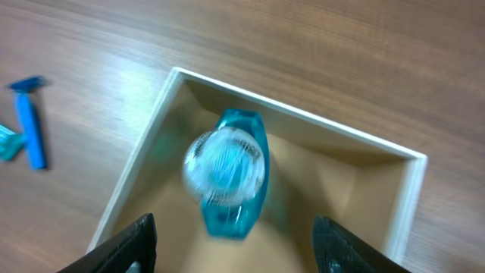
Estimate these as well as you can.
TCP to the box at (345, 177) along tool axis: 148mm
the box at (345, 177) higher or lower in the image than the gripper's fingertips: Higher
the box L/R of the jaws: Right
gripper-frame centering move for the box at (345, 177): 112mm right; 77mm down
